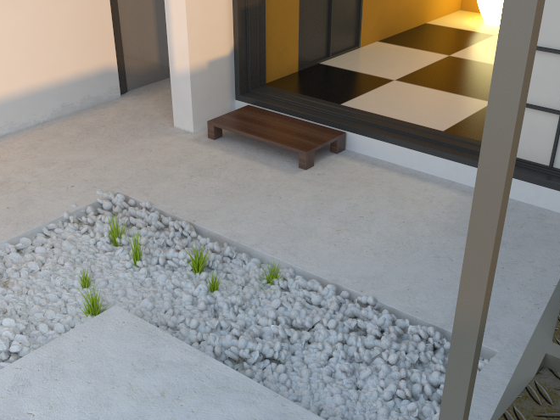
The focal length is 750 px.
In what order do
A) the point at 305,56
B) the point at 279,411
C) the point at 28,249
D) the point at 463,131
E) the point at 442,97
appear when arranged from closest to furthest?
the point at 279,411, the point at 28,249, the point at 463,131, the point at 442,97, the point at 305,56

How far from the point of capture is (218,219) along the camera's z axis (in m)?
3.42

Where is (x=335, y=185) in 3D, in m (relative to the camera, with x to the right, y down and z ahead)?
(0.27, -0.12, 3.75)

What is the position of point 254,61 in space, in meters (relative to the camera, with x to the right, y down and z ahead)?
(-0.15, -0.87, 4.54)

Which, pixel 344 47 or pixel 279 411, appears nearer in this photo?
pixel 279 411

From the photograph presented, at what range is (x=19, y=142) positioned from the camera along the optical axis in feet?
13.9

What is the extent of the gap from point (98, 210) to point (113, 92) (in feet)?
5.04

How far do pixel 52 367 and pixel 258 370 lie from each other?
26.7 inches

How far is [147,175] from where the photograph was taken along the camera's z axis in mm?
3853

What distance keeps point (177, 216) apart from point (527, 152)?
1.67 metres

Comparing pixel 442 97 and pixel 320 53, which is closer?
pixel 442 97

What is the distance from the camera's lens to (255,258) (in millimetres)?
3199

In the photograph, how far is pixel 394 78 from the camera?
4838mm

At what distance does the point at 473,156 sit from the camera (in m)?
3.71

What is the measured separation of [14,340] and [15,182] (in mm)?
1400

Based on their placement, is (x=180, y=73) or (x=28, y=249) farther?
(x=180, y=73)

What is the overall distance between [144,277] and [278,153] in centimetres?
135

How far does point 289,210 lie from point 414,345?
1113mm

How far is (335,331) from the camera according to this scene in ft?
8.65

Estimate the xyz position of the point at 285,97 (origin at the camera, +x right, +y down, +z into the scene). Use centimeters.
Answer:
(3, -66, 447)

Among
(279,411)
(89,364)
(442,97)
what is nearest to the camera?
(279,411)

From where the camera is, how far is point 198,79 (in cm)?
428

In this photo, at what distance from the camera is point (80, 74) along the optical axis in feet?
15.2
